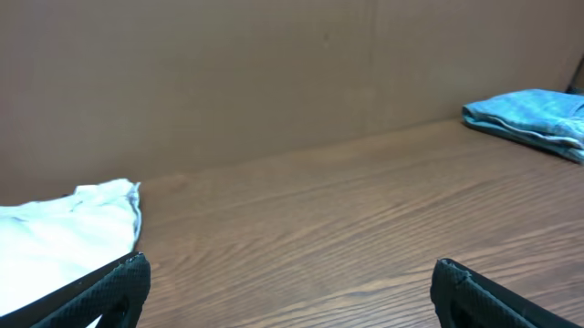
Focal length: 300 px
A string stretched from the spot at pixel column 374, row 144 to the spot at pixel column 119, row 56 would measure 51 cm.
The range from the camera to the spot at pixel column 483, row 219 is 42 cm.
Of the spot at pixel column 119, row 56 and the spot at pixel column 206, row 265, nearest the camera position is the spot at pixel column 206, row 265.
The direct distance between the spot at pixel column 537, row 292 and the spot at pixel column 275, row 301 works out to 29 cm.
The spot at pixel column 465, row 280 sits 8 cm from the camera.
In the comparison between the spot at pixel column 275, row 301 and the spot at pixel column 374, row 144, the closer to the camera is the spot at pixel column 275, row 301.
